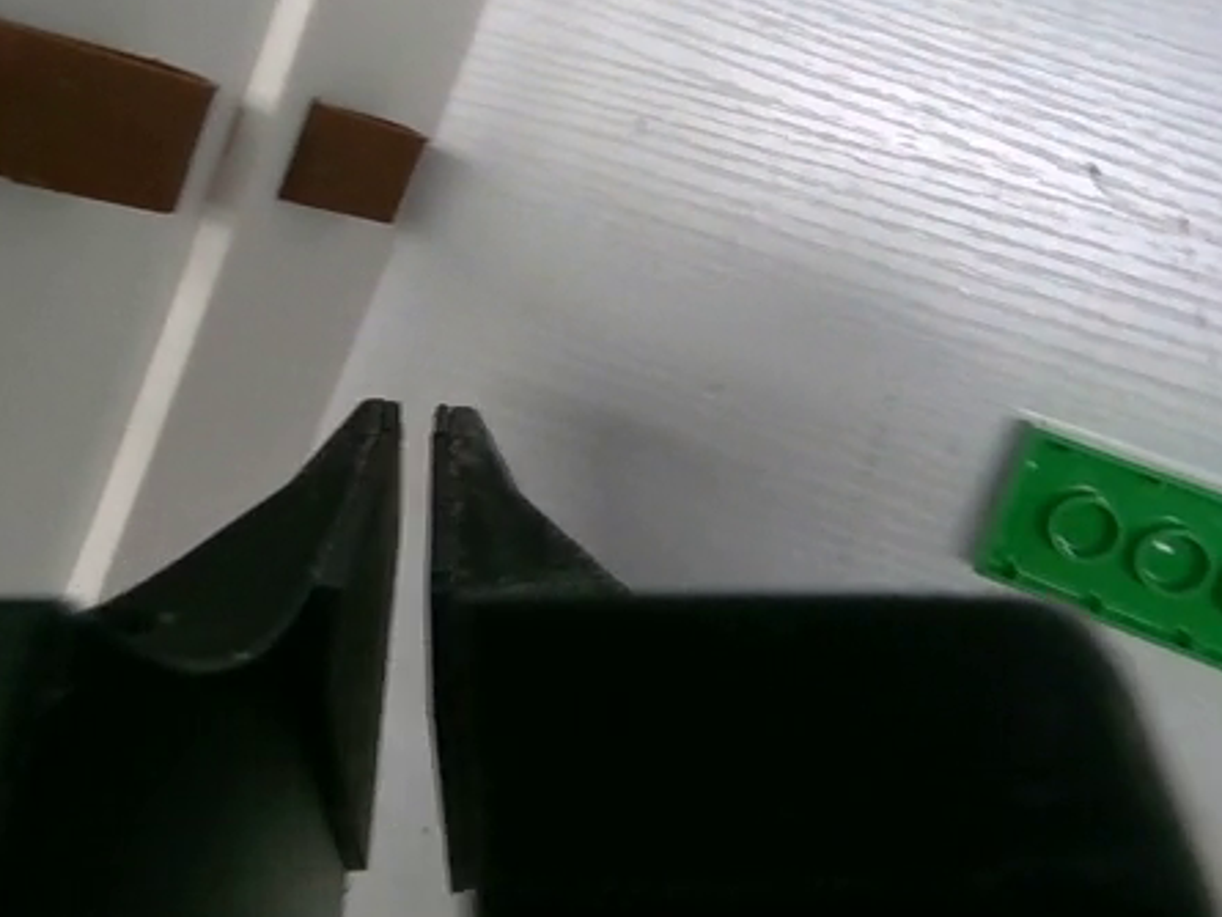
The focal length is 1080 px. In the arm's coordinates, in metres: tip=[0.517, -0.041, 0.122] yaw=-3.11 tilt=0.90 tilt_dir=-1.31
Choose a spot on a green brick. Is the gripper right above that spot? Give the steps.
Green brick: pixel (1193, 569)
Spot straight below the gripper: (562, 372)
Gap right in the image ≈ 0.125 m
Gap up in the image ≈ -0.034 m
Image right, in the arm's axes = (cos(yaw), sin(yaw)) = (cos(-3.11), sin(-3.11)) = (-1.000, -0.032)
Image up, in the arm's axes = (-sin(yaw), cos(yaw)) = (0.032, -1.000)
Move = gap right × image right + gap up × image up = 0.125 × (-1.000, -0.032) + (-0.034) × (0.032, -1.000) = (-0.126, 0.030) m
New position = tip + move = (0.517, -0.041) + (-0.126, 0.030) = (0.391, -0.011) m
Length of the move = √((-0.126)² + 0.030²) = 0.130 m
Lined up (within 0.02 m)? 0.130 ≥ 0.02, so no
